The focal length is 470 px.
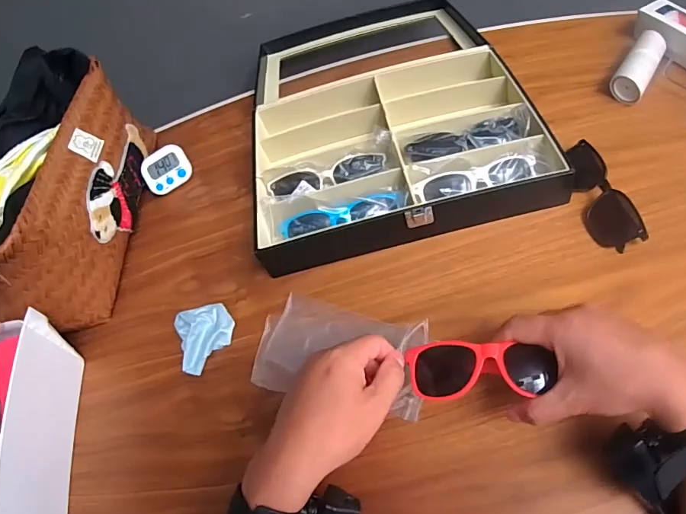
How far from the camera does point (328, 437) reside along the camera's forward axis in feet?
0.96

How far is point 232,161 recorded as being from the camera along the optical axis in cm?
62.3

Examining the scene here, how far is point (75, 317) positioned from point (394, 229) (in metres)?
0.45

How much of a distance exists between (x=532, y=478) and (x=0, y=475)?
1.622 ft

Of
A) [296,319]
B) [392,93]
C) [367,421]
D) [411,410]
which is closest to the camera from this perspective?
[367,421]

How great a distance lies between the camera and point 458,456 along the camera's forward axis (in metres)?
0.35

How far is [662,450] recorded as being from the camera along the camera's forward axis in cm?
25.1

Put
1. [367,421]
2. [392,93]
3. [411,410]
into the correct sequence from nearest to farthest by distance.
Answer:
[367,421] < [411,410] < [392,93]

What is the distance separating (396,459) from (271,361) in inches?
6.07

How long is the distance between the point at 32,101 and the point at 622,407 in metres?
0.74

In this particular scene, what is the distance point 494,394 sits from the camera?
37.5 cm

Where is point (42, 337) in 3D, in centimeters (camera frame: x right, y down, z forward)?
(-34.1, 8.4, 44.8)

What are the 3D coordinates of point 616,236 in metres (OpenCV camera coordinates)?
(0.277, -0.026, 0.420)

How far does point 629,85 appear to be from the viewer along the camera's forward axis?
0.50m

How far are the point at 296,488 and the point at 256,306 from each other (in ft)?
0.76

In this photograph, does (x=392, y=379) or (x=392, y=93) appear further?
(x=392, y=93)

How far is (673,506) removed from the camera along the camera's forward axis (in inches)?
10.26

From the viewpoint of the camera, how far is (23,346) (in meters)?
0.42

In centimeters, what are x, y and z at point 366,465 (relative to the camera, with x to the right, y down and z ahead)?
(2.0, 17.2, 36.3)

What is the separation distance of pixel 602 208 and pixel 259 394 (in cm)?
40.1

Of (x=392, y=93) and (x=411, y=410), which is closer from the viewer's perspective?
(x=411, y=410)

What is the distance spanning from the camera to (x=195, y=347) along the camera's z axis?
0.47 metres
